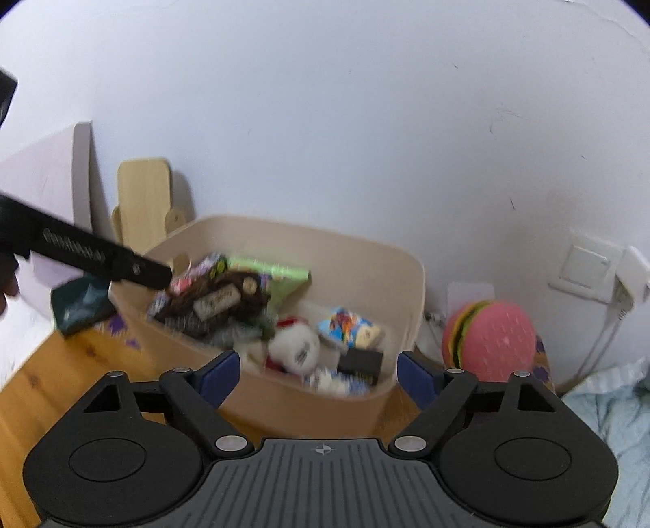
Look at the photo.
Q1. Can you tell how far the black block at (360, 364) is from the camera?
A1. roughly 11.8 inches

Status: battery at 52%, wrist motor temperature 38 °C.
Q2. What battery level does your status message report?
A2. 52%

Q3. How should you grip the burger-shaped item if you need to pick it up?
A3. Gently, around its sides

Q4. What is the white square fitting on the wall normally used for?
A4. It is normally used to switch a light on and off.

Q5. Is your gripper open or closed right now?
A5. Your gripper is open.

